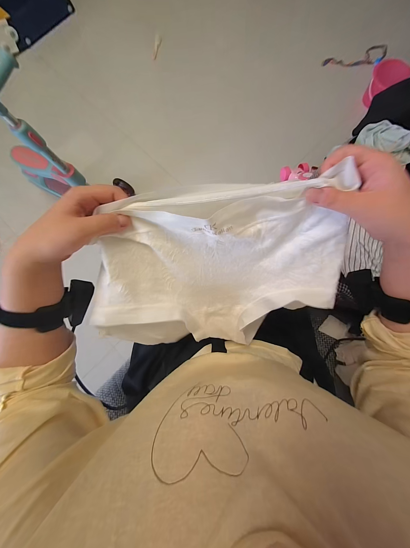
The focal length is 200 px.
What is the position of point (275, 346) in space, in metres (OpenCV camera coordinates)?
(0.140, 0.143, 0.403)

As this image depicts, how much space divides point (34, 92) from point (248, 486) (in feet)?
6.968

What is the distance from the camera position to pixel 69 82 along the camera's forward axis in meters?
1.494

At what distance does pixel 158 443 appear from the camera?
202mm

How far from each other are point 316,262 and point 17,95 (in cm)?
195.2

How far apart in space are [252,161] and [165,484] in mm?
2443

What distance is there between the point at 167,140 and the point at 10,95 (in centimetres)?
126.1

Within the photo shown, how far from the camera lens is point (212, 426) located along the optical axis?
0.718 feet

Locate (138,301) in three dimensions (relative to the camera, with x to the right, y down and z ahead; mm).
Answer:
(-91, 38, 277)

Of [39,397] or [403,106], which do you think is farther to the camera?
[403,106]

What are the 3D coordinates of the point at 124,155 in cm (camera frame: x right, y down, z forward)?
(-82.4, -121.3, 208.6)

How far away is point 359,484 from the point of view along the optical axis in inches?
6.41

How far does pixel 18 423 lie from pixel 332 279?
1.333 ft

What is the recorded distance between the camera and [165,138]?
83.73 inches

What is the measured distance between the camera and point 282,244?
0.899 feet

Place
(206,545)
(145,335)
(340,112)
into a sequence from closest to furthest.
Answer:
(206,545) < (145,335) < (340,112)

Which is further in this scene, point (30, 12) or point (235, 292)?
point (30, 12)

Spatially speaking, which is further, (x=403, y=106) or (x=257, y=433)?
(x=403, y=106)

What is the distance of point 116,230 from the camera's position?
24.0 cm

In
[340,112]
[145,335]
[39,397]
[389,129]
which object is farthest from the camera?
[340,112]

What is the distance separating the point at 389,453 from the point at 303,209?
9.75 inches

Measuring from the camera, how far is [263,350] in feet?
1.285

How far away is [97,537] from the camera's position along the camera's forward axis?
0.469ft
